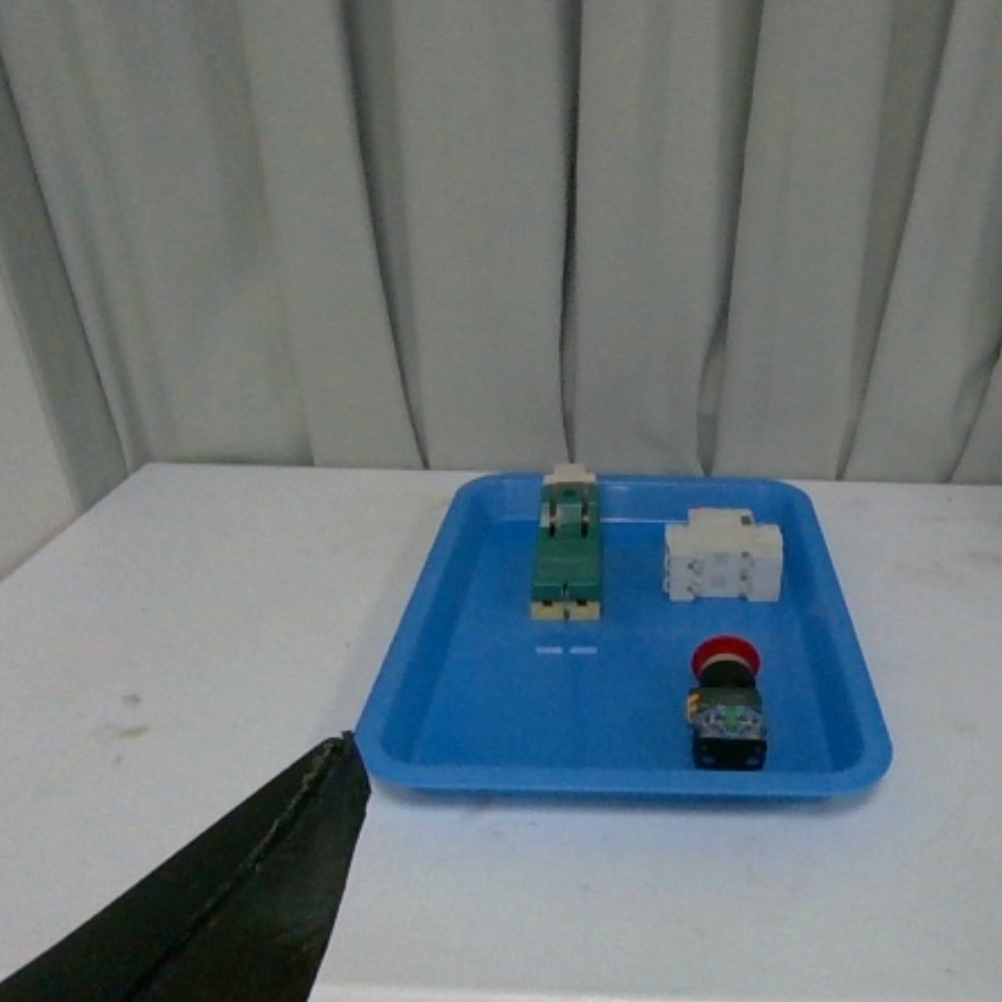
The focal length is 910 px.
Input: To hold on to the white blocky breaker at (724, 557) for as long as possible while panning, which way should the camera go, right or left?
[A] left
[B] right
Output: B
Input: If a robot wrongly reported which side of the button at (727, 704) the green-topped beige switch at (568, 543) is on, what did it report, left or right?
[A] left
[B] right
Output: B
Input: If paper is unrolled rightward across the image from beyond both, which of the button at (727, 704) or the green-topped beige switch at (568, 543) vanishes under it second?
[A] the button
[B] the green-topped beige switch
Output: A
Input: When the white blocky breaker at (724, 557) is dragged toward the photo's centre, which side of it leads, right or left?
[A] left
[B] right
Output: A
